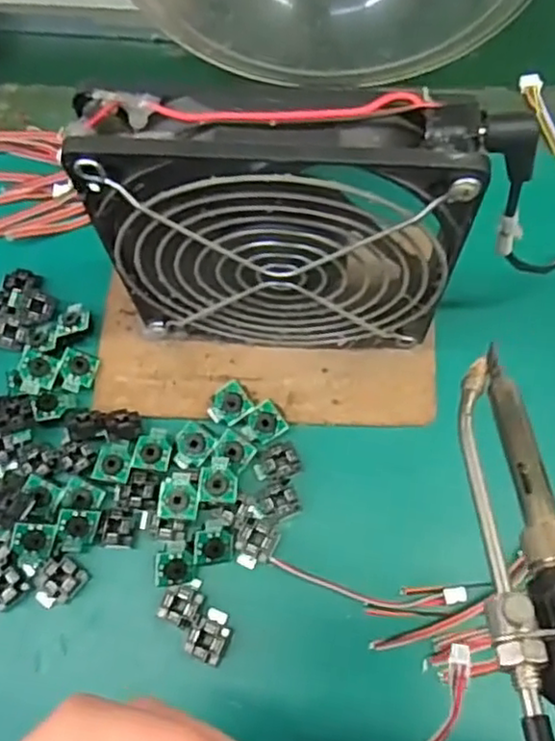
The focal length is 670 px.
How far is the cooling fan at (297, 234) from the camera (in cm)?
23.6
